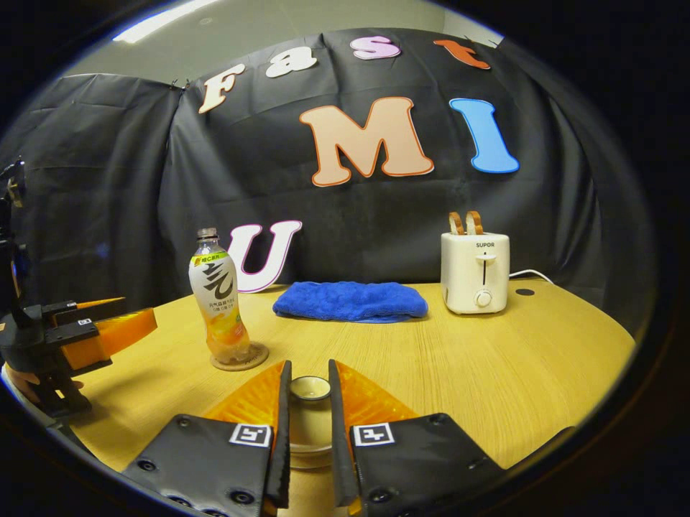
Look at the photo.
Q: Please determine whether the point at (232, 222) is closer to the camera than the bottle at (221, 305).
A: no
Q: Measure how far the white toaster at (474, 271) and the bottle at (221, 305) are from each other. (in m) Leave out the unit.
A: 0.421
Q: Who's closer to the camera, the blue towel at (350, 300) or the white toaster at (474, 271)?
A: white toaster
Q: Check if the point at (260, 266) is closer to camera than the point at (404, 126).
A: no
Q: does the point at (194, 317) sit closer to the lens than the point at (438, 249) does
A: yes
